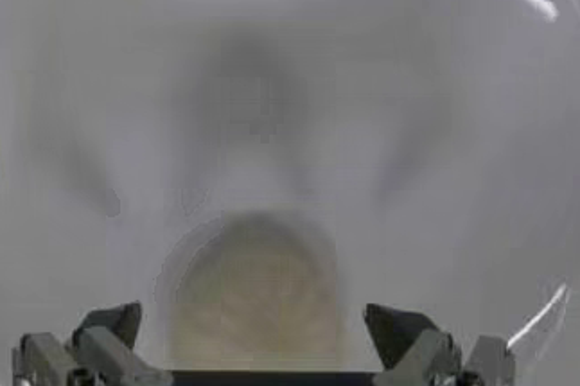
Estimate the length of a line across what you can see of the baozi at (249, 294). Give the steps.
Actual size ≈ 7.9 cm
Edges: (175, 294), (336, 294)
Size in the image = 336 − 175 = 161 px
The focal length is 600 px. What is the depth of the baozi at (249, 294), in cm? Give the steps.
Depth = focal length × actual size ÷ size in the image = 600 × 7.9 ÷ 161 = 29.4 cm
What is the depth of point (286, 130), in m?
0.291
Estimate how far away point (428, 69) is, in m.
0.295
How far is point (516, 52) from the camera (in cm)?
29.4
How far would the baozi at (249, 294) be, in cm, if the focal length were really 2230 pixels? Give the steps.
Depth = focal length × actual size ÷ size in the image = 2230 × 7.9 ÷ 161 = 109.4 cm
